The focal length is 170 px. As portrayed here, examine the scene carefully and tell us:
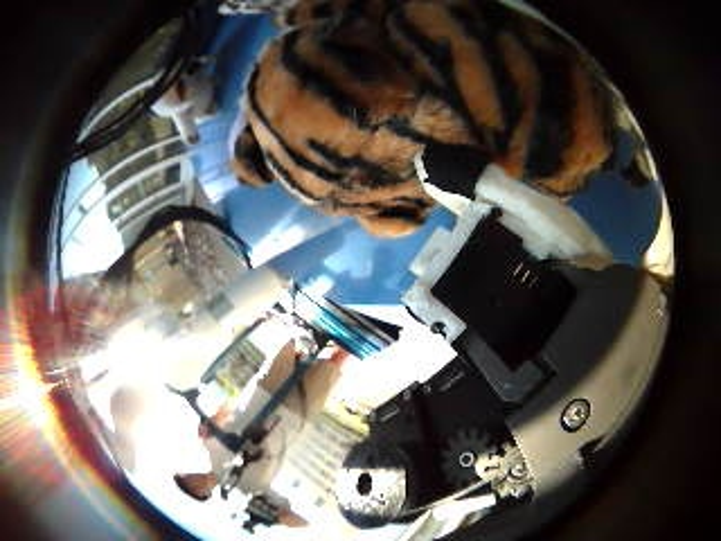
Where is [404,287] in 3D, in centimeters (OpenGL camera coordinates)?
(4.2, -2.0, -15.6)

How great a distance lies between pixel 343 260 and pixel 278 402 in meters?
0.753

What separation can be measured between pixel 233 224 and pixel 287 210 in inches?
7.33

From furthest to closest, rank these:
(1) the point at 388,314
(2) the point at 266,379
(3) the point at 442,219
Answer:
(2) the point at 266,379
(1) the point at 388,314
(3) the point at 442,219

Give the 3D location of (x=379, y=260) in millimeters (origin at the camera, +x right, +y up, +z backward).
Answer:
(18, 5, -153)

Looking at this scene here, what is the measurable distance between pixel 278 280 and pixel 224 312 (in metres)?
0.127

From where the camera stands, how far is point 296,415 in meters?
0.612

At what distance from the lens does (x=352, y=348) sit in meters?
0.394

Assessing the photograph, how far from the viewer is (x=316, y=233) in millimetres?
175

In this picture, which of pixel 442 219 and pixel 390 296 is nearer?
pixel 442 219

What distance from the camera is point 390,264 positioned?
14.9 centimetres

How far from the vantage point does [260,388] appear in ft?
2.178

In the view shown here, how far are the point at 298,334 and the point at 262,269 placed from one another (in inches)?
16.61

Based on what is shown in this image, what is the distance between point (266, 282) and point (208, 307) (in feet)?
0.418

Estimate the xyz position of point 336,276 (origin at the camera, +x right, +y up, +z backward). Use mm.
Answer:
(-26, -12, -198)

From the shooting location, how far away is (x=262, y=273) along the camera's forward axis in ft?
1.087

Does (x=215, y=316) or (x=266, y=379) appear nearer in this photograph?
(x=215, y=316)

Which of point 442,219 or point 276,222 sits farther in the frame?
point 276,222

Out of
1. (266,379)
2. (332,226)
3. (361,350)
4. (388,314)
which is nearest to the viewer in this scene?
(332,226)

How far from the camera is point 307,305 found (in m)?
0.386

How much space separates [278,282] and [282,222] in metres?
0.193

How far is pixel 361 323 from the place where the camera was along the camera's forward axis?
1.028 ft

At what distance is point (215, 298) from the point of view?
26.2 centimetres
